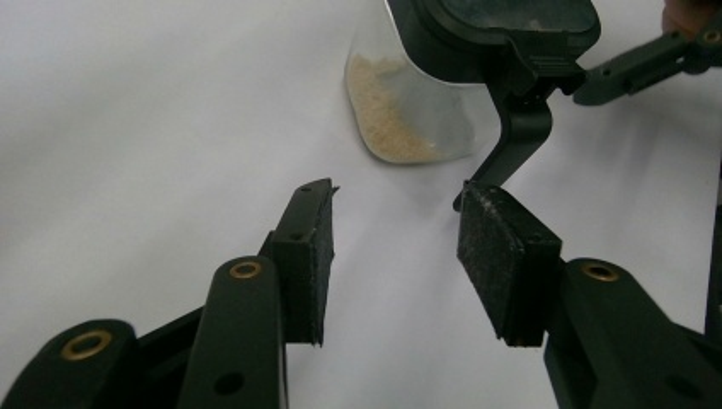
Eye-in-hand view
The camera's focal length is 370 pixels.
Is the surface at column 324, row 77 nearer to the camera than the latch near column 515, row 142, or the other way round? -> the latch near column 515, row 142
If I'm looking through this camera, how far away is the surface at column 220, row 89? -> 18.6 centimetres
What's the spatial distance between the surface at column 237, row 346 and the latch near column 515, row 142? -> 11.4 centimetres
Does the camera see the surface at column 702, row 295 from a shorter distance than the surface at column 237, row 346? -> nope
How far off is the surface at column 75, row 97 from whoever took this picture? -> 16.6 centimetres
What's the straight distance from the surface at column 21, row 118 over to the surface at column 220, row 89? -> 8.2 centimetres
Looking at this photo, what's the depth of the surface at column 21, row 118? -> 15.7 centimetres
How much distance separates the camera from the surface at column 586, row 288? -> 6.5 centimetres
